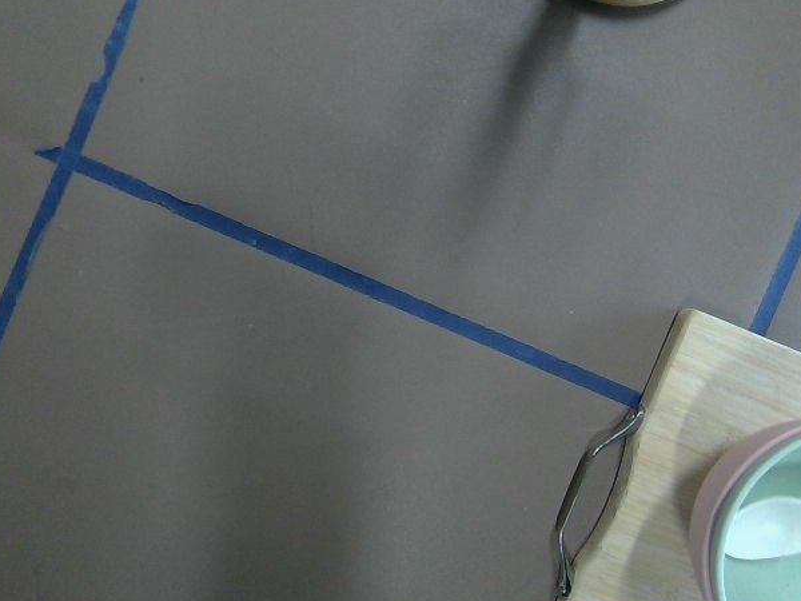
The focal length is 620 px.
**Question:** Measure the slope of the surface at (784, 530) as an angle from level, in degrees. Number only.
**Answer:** 27

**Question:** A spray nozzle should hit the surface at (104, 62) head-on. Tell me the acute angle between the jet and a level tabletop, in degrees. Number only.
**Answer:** 90

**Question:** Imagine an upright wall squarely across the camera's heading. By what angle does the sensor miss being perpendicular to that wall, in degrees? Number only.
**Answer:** 1

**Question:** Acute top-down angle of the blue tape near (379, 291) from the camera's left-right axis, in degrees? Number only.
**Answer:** 23

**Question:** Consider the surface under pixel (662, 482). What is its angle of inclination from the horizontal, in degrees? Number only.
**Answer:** 2

